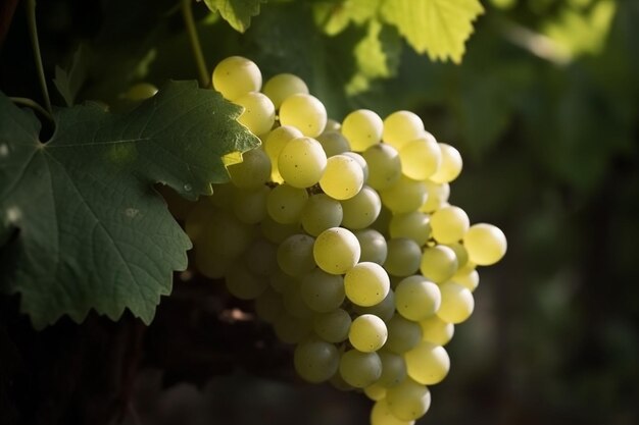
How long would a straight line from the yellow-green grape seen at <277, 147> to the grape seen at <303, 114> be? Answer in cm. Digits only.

1.4

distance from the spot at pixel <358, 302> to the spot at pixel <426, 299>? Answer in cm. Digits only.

2.6

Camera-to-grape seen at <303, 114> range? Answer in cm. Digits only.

43.5

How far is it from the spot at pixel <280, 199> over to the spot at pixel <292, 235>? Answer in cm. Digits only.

1.3

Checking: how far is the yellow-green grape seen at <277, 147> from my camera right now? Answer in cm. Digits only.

43.1

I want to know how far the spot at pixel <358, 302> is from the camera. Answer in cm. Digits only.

42.1

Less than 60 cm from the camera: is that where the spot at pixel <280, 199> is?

yes

